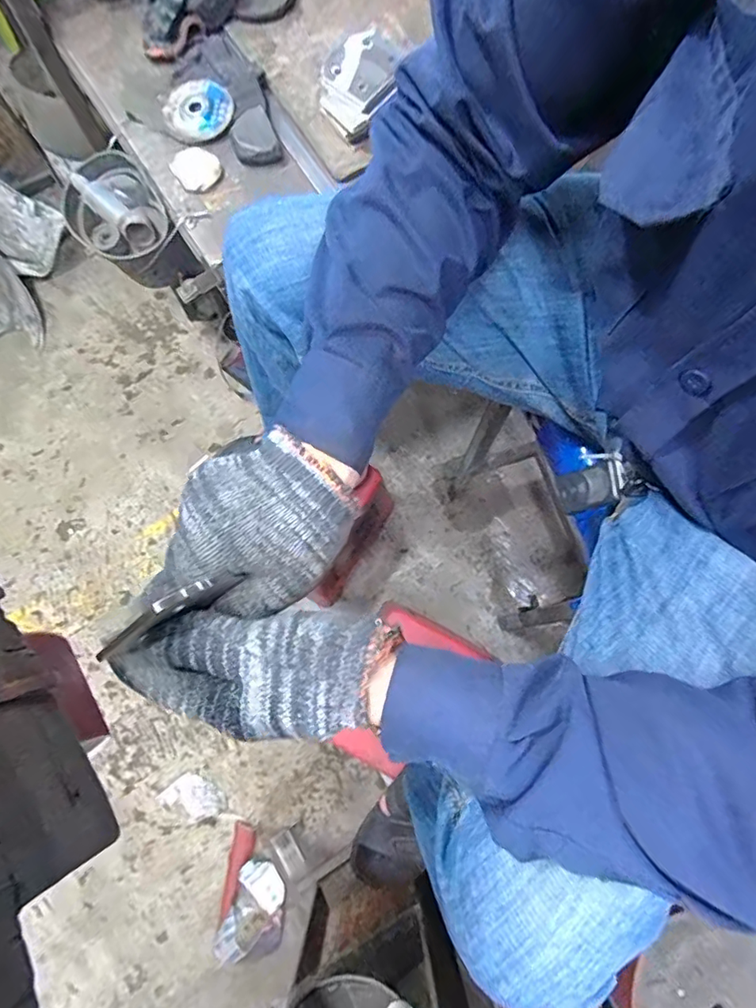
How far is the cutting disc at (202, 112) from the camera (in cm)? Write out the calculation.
Opposite edges: (162, 112), (234, 112)
Actual size ≈ 8.6 cm
Size in pixels = 234 − 162 = 72 px
Focal length ≈ 520 px
Depth = focal length × actual size / size in pixels = 520 × 8.6 / 72 = 62.1 cm
